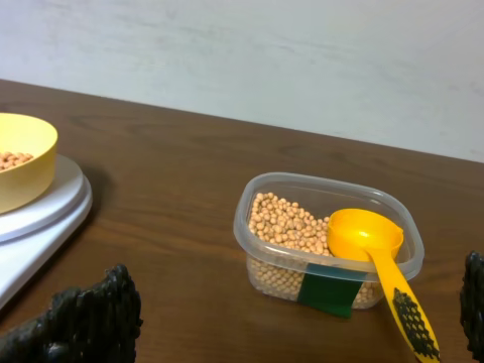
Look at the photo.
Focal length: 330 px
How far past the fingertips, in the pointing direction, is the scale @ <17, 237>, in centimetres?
14.9 cm
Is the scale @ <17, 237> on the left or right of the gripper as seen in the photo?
Left
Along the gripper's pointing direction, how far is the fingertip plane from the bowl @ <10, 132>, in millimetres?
230 mm
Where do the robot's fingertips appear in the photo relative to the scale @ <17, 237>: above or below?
Below
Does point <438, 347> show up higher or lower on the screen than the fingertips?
Lower
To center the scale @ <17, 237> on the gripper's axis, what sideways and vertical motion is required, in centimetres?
Left 22.6 cm, then down 8.3 cm
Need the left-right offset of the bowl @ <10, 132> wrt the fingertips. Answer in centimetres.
Left 27.3 cm
